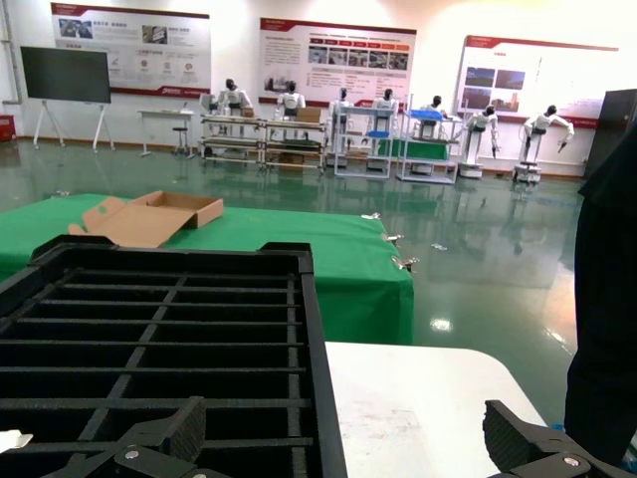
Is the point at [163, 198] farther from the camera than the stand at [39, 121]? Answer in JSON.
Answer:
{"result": false}
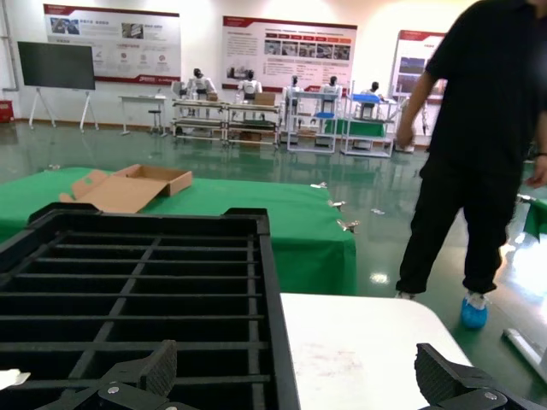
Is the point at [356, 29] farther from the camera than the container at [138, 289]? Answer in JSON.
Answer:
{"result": true}
